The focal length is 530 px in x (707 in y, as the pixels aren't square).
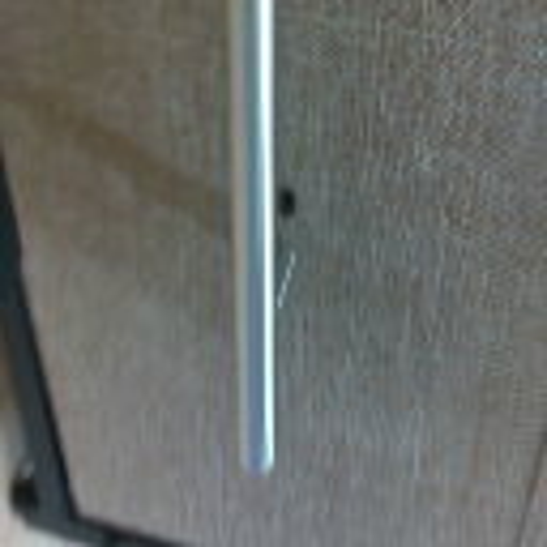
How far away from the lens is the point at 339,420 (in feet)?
0.60

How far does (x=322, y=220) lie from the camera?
0.513 feet

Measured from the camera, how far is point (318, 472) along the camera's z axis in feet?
0.63

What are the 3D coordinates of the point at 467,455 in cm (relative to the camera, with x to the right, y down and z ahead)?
(6.4, 4.5, 17.5)

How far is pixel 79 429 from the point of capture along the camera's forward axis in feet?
0.70

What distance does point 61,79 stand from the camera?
0.16 m

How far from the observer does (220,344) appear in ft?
0.59

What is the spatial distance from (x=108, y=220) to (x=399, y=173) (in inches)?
3.65

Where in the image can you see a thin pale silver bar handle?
[258,237]

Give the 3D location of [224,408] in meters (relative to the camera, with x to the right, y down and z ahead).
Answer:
(-0.018, 0.037, 0.191)

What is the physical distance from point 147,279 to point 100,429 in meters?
0.06

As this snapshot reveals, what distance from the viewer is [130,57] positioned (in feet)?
0.50

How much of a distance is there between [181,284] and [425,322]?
0.258 feet

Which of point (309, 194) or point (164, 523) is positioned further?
point (164, 523)

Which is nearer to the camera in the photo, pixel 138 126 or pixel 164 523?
pixel 138 126

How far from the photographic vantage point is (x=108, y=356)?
194mm

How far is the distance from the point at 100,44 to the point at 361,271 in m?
0.09
